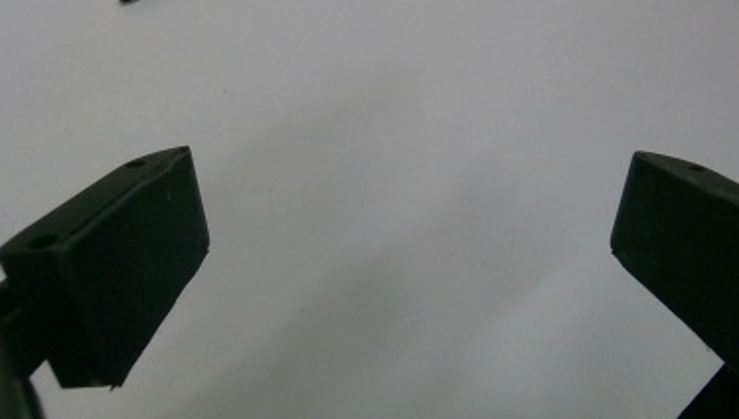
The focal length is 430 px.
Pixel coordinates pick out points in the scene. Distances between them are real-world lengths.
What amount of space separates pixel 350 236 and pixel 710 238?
11.0cm

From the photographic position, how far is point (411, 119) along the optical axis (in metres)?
0.179

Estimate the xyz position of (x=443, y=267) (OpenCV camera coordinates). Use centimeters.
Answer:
(2.7, 2.1, 15.2)

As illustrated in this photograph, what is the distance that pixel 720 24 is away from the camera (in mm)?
203

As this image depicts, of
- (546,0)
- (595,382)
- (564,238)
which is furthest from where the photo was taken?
(546,0)

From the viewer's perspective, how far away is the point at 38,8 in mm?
205

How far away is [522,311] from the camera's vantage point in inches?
5.75

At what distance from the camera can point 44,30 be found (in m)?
0.199

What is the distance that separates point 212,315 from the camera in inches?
5.72

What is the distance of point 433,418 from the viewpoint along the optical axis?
132 millimetres

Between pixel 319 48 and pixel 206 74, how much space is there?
0.051 m

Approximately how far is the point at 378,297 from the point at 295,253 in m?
0.034

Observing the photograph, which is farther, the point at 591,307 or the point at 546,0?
the point at 546,0

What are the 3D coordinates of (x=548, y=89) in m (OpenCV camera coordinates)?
(0.079, -0.053, 0.186)

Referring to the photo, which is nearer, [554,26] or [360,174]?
[360,174]

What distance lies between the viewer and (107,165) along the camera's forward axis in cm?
16.9

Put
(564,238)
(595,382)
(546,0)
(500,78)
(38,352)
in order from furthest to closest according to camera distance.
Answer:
1. (546,0)
2. (500,78)
3. (564,238)
4. (595,382)
5. (38,352)

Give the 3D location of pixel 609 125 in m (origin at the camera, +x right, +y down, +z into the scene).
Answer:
(0.103, -0.036, 0.178)

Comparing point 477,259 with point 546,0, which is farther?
point 546,0

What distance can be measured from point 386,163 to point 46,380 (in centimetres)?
13.4

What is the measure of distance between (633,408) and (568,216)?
6.7 centimetres

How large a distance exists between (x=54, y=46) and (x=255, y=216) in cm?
13.0

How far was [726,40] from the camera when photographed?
0.650ft
